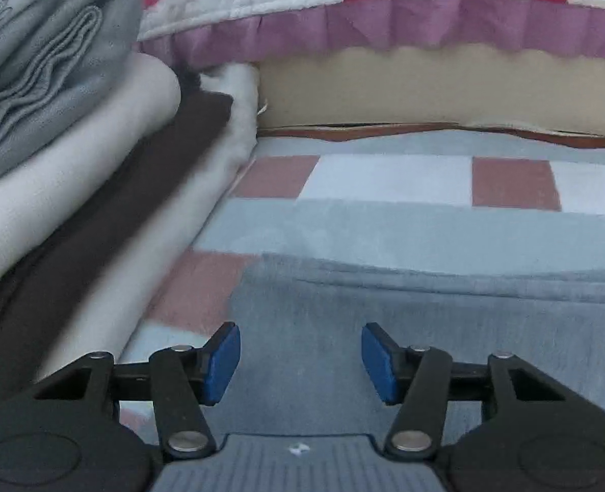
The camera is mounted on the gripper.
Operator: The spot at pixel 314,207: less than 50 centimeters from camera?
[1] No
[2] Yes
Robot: [2] Yes
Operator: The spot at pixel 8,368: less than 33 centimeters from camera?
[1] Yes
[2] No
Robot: [1] Yes
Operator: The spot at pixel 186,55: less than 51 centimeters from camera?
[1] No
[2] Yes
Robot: [2] Yes
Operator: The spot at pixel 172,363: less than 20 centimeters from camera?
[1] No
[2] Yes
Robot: [2] Yes
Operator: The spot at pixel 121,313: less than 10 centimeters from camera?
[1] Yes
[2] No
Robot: [2] No
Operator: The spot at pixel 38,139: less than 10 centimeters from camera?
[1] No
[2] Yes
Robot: [1] No
